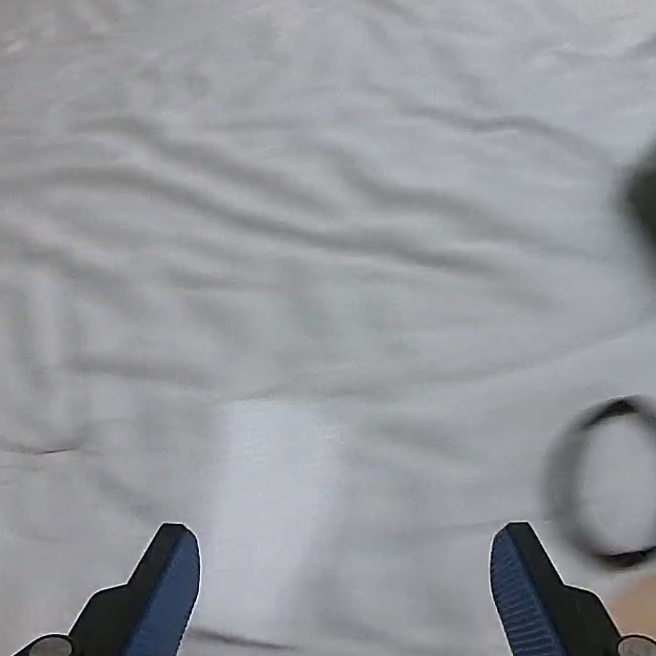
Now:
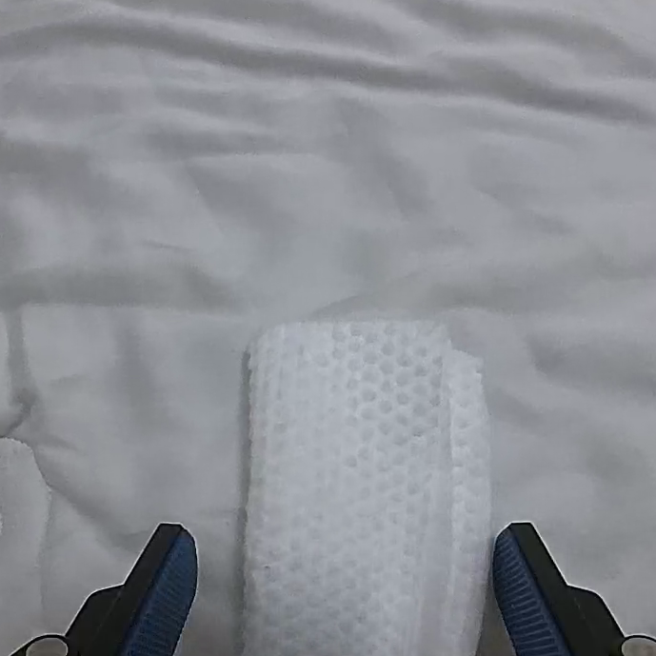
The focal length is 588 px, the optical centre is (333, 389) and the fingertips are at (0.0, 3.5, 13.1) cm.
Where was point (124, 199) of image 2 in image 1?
[148, 312]
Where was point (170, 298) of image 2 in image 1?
[173, 378]
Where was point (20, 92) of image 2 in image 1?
[79, 221]
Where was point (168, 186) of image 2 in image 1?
[176, 306]
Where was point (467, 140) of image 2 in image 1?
[360, 289]
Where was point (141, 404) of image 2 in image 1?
[153, 437]
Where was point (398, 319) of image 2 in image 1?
[301, 400]
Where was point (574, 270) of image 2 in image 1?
[411, 376]
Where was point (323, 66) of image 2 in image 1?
[282, 226]
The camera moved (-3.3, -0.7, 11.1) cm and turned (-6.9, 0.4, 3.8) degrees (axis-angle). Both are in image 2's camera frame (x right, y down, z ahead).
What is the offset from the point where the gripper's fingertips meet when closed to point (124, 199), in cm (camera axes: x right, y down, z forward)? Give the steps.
Match in image 1: (148, 312)
Lens distortion: too large to triangulate
Estimated depth ≈ 16.9 cm
Right of the camera ≈ -6.6 cm
Down from the camera ≈ -5.9 cm
From the fingertips = (right, down, depth) − fingertips = (-6.6, -5.9, 16.9) − (0.0, 3.5, 13.1) = (-6.6, -9.4, 3.8) cm
Is that point where the fingertips would close? no
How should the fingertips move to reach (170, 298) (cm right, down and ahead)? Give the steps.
Match in image 1: (173, 378)
Lens distortion: too large to triangulate
Estimated depth ≈ 15.4 cm
Right of the camera ≈ -4.4 cm
Down from the camera ≈ -2.5 cm
From the fingertips = (right, down, depth) − fingertips = (-4.4, -2.5, 15.4) − (0.0, 3.5, 13.1) = (-4.4, -6.0, 2.3) cm
Is that point where the fingertips would close? no
